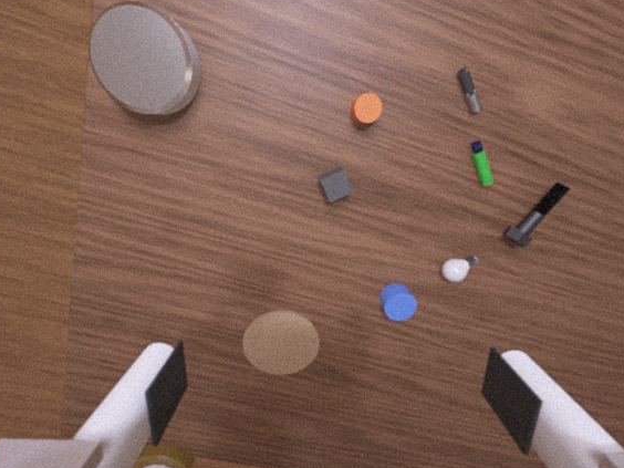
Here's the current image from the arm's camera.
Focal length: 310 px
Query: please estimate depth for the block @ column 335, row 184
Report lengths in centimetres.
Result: 31.1 centimeters.
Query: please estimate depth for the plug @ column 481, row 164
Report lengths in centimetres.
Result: 32.9 centimeters.
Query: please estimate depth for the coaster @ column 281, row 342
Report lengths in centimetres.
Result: 40.2 centimeters.
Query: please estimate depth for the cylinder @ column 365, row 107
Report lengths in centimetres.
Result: 28.9 centimeters.
